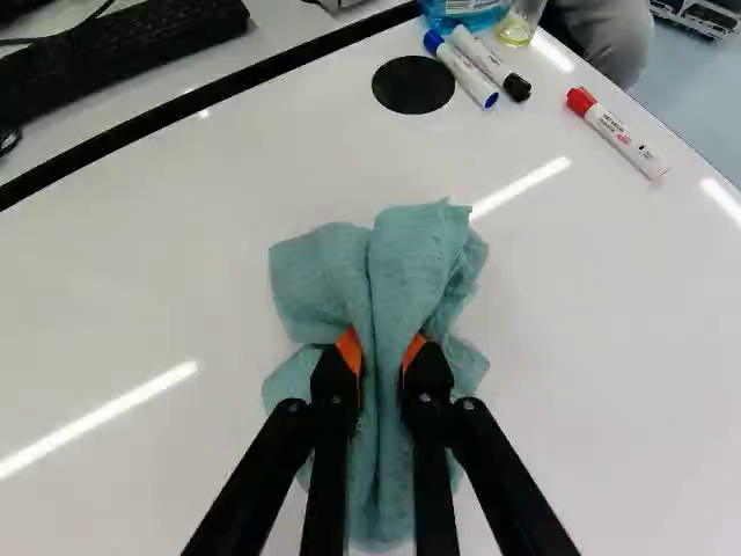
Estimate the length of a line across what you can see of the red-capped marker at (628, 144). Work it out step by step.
Real span ≈ 12.1 cm
Edge pixels: (569, 90), (661, 175)
Span in pixels = √((661 − 569)² + (175 − 90)²) = 125 px
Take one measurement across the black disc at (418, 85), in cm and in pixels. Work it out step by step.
Real span ≈ 8.9 cm
Edge pixels: (372, 85), (454, 85)
Span in pixels = 454 − 372 = 82 px
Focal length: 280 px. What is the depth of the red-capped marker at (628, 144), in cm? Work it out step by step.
Depth = focal length × real span / span in pixels = 280 × 12.1 / 125 = 27.1 cm
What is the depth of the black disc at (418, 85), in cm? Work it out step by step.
Depth = focal length × real span / span in pixels = 280 × 8.9 / 82 = 30.4 cm
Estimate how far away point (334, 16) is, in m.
0.335
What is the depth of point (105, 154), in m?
0.289
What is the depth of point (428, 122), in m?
0.285
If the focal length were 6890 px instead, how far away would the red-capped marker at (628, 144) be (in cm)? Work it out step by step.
Depth = focal length × real span / span in pixels = 6890 × 12.1 / 125 = 667.0 cm
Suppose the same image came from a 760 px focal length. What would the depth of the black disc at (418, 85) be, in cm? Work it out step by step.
Depth = focal length × real span / span in pixels = 760 × 8.9 / 82 = 82.5 cm
